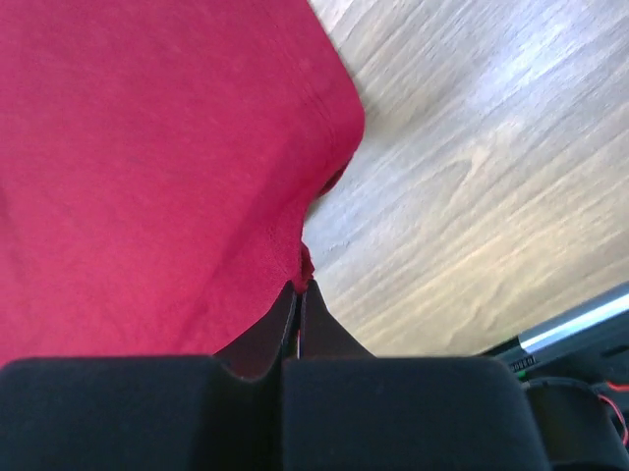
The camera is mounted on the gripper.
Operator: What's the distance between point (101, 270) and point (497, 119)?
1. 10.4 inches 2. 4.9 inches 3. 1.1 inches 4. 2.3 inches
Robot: 1.
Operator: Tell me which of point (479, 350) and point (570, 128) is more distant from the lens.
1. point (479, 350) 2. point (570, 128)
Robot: 1.
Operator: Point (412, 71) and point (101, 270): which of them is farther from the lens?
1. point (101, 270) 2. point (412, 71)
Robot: 1.
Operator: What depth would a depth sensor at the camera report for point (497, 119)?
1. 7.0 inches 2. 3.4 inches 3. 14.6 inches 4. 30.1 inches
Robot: 1.
